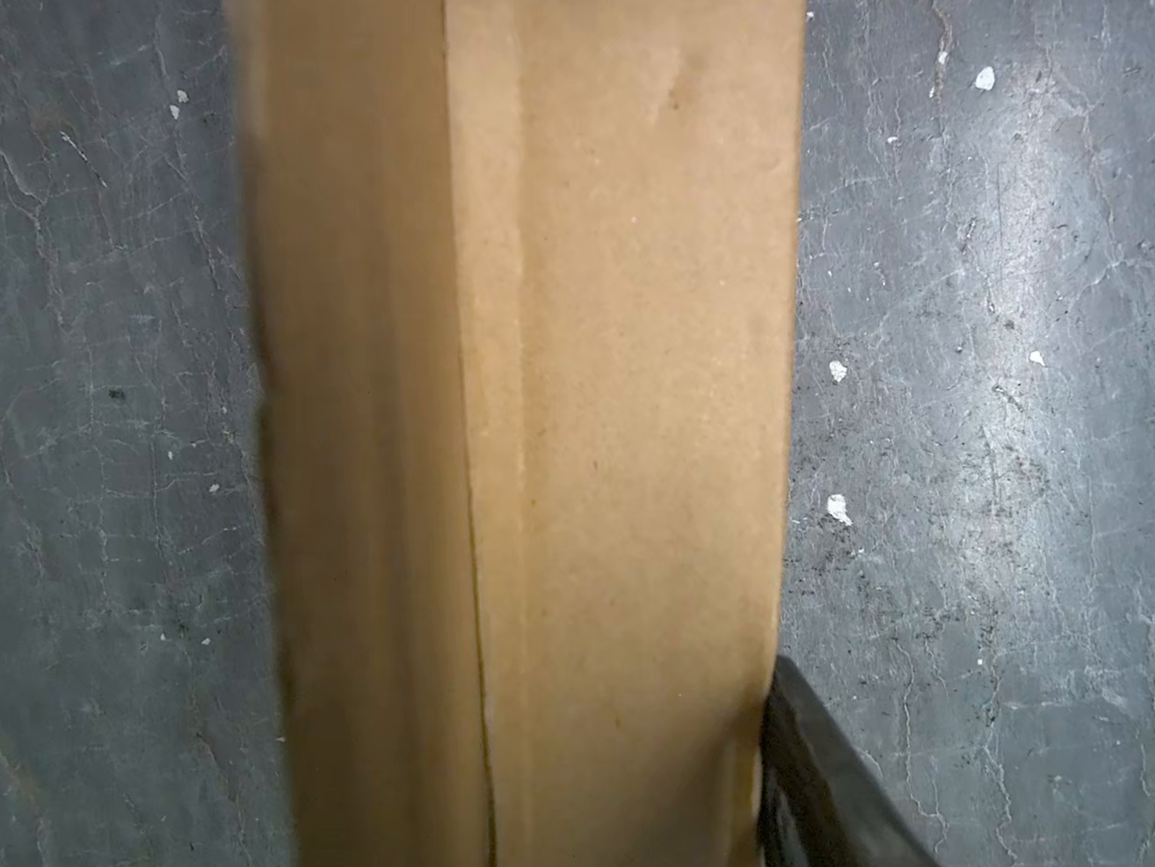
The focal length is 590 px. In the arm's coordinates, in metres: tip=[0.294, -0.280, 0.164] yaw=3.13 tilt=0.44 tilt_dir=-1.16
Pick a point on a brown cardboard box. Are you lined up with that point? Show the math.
Brown cardboard box: at (522, 37)
Going straight down, the gripper lands at: (688, 471)
Error right in the image ≈ -0.008 m
Error up in the image ≈ 0.089 m
Image right, in the arm's axes = (cos(yaw), sin(yaw)) = (cos(3.13), sin(3.13)) = (-1.000, 0.012)
Image up, in the arm's axes = (-sin(yaw), cos(yaw)) = (-0.012, -1.000)
Move = error right × image right + error up × image up = -0.008 × (-1.000, 0.012) + 0.089 × (-0.012, -1.000) = (0.007, -0.089) m
New position = tip + move = (0.294, -0.280) + (0.007, -0.089) = (0.301, -0.369) m
Distance to move = √(0.007² + (-0.089)²) = 0.089 m
Lined up (within 0.02 m)? 0.089 ≥ 0.02, so no
